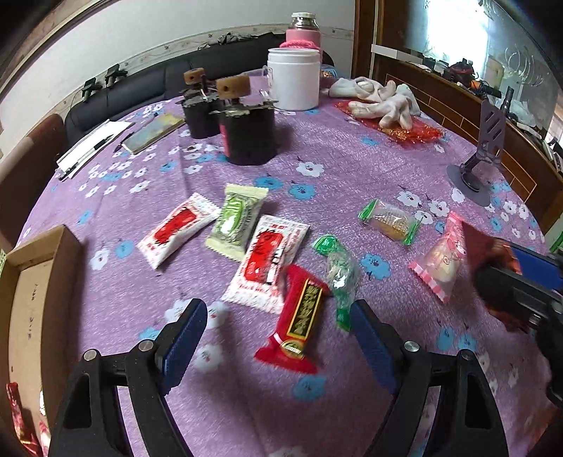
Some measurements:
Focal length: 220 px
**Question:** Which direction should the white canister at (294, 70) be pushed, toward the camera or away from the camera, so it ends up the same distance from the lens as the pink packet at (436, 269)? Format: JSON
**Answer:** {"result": "toward the camera"}

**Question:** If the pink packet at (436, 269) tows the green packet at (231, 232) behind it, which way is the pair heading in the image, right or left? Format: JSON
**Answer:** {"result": "right"}

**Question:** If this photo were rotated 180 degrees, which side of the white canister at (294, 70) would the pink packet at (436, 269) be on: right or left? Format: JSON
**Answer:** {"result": "left"}

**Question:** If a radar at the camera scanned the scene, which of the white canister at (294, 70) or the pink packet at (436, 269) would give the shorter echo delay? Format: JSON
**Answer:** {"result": "the pink packet"}

